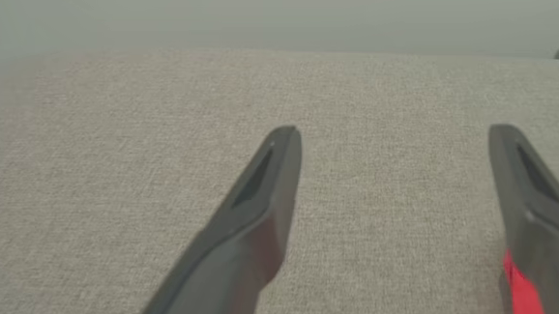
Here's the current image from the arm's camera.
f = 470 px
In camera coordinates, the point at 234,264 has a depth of 0.077 meters.
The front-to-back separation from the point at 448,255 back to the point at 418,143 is 0.065 meters.
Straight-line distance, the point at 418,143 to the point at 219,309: 0.232 meters.
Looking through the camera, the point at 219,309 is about 0.072 meters away.
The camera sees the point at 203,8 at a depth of 0.700 meters.
